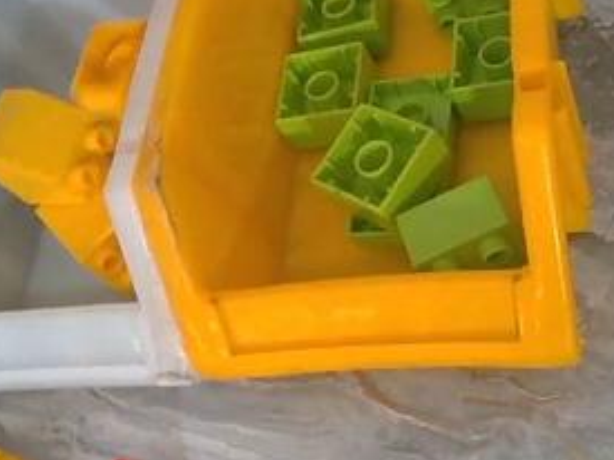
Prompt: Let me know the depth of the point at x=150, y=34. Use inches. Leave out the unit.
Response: 11.4

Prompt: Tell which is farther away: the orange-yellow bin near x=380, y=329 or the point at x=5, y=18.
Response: point at x=5, y=18

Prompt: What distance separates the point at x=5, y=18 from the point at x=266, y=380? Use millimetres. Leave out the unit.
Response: 194

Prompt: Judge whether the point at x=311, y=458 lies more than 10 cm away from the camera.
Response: Yes.

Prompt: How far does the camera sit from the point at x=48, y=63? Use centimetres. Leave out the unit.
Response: 39.8

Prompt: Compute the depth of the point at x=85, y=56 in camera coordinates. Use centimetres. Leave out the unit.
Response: 32.4

